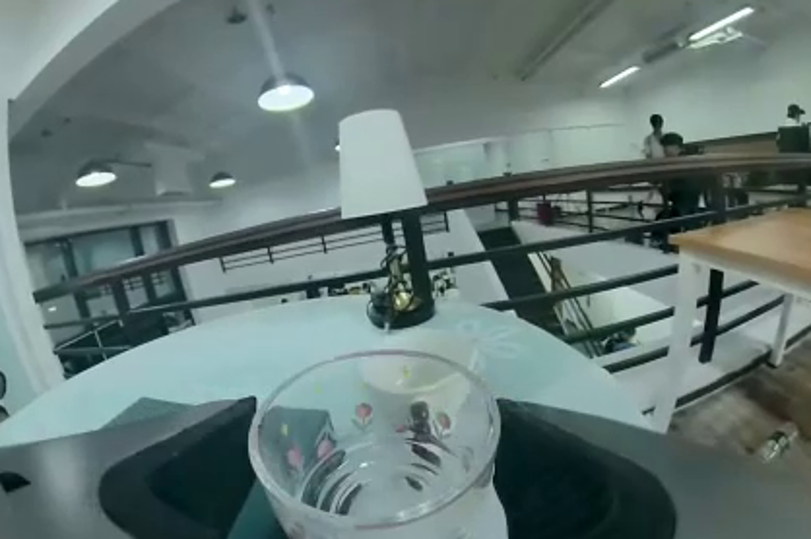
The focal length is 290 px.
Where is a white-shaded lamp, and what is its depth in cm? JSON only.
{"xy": [379, 177], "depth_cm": 47.3}
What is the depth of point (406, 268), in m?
0.93
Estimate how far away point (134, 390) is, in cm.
41.0
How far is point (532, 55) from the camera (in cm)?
433.5
